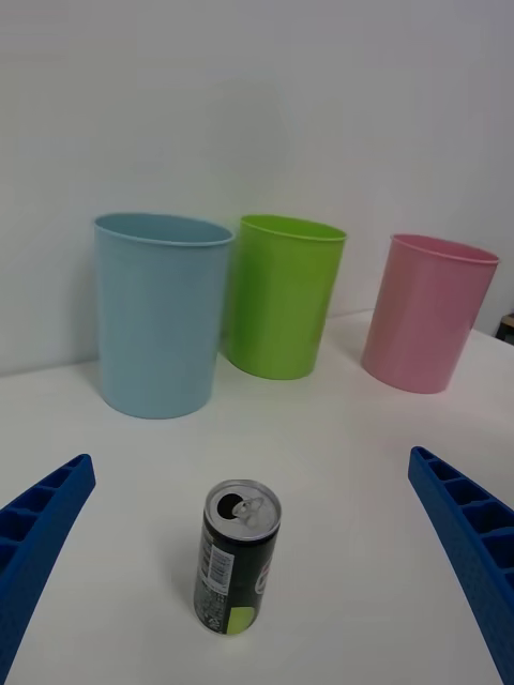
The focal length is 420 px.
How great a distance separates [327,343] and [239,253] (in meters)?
0.274

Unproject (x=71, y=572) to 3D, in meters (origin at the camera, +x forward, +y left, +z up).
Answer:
(0.332, 0.147, -0.181)

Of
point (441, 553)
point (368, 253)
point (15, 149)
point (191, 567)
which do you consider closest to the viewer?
point (191, 567)

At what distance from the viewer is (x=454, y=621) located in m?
0.331

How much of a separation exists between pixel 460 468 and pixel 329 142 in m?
0.545

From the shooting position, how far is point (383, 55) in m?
0.698

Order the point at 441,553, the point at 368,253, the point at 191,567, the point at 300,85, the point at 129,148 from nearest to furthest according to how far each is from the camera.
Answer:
the point at 191,567 → the point at 441,553 → the point at 129,148 → the point at 300,85 → the point at 368,253

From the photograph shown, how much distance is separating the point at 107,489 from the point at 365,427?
0.335 metres

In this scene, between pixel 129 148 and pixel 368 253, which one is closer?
pixel 129 148

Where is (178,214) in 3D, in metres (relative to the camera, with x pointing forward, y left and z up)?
(0.609, 0.112, 0.189)

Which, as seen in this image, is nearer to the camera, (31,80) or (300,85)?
(31,80)

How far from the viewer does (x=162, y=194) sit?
58.3 cm

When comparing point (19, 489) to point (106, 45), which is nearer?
point (19, 489)

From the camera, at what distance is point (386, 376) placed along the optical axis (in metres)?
0.686

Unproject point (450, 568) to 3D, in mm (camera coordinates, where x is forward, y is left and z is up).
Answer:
(374, -175, -201)

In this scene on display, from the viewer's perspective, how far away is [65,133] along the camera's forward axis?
488mm

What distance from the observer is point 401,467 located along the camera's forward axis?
50.2cm

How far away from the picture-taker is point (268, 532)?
0.268m

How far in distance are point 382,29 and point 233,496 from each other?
0.759 meters

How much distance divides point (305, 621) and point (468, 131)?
99.4 cm

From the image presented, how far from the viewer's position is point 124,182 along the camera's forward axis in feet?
1.798

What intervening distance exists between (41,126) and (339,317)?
0.656 meters

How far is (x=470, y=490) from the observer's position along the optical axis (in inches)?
4.79
